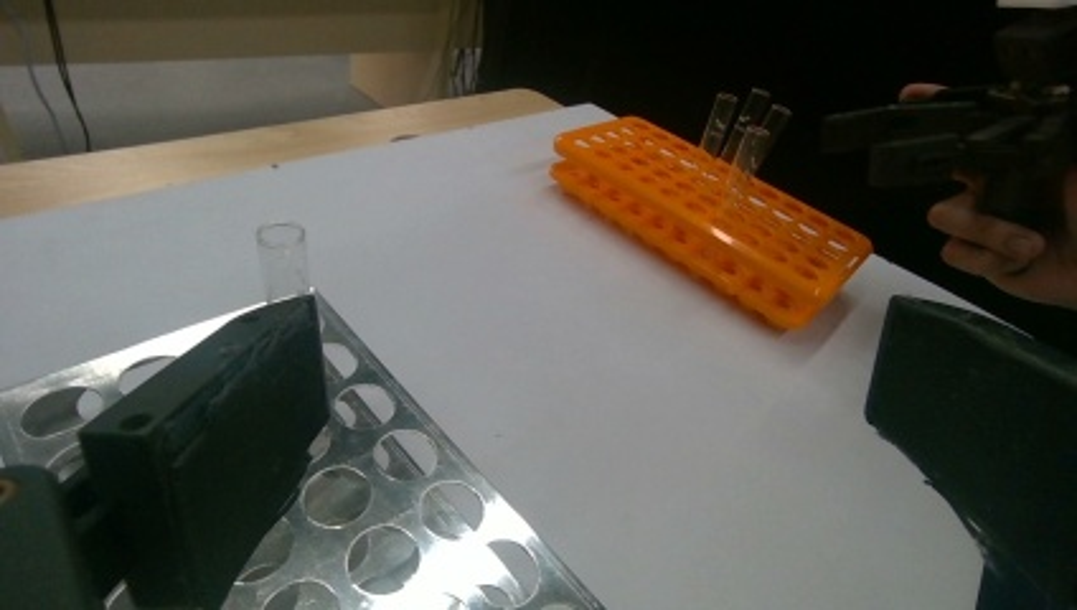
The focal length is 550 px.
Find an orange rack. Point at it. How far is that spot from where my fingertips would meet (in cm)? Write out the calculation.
Where the fingertips would meet: pixel (588, 336), depth ≈ 11.2 cm
Orange rack: pixel (775, 255), depth ≈ 38.4 cm
Ahead = object depth − fingertip depth = 38.4 − 11.2 = 27.2 cm
Right of the fingertips ≈ 15.8 cm
Down from the fingertips ≈ -4.0 cm
Total distance = √(ahead² + right² + down²) = √(27.2² + 15.8² + (-4.0)²) = 31.7 cm
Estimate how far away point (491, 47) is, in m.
1.409
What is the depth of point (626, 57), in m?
1.271
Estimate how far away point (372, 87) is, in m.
2.029
